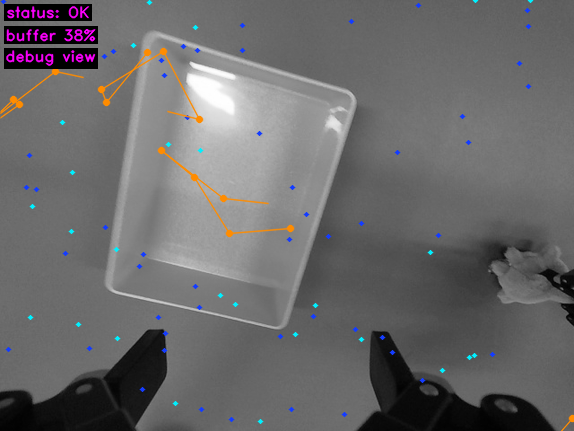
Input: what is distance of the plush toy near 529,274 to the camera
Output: From where the picture was taken, the plush toy near 529,274 is about 21.1 inches away.
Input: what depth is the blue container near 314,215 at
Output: The depth of the blue container near 314,215 is 17.6 inches.
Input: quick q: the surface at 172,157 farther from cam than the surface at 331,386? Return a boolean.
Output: false
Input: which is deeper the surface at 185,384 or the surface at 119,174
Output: Between the surface at 185,384 and the surface at 119,174, the object deeper in the scene is the surface at 185,384.
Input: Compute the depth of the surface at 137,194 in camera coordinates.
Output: The range from the camera to the surface at 137,194 is 18.2 inches.
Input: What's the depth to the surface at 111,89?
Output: The scene depth at the surface at 111,89 is 18.7 inches.
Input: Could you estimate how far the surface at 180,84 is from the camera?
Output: The distance between the lens and the surface at 180,84 is 18.8 inches.
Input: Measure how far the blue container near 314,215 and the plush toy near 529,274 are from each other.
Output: The straight-line distance between the blue container near 314,215 and the plush toy near 529,274 is 14.3 inches.
